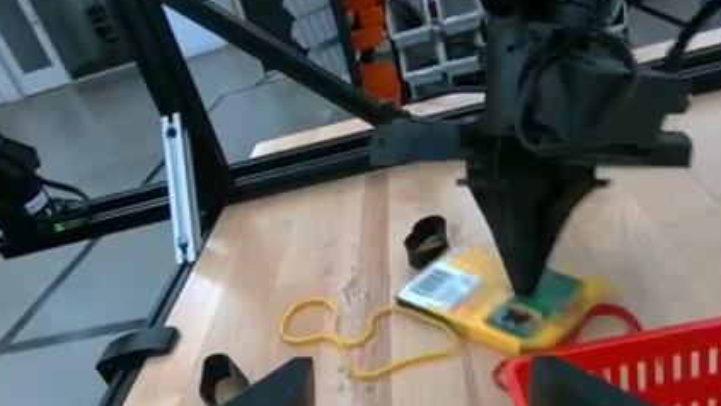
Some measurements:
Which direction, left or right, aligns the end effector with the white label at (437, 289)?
The white label at (437, 289)? right.

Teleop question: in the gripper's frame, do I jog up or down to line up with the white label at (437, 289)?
Go down.

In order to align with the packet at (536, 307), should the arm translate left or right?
Easy: right.

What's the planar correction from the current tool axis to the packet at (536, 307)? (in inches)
It's 3.6in to the right and 3.0in down in the gripper's frame.

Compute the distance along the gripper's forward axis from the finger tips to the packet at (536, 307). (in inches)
Roughly 8.4in.

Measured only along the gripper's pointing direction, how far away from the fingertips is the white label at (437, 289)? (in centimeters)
Looks like 25.7cm.

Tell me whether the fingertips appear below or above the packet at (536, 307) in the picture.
In the picture, the fingertips are below the packet at (536, 307).

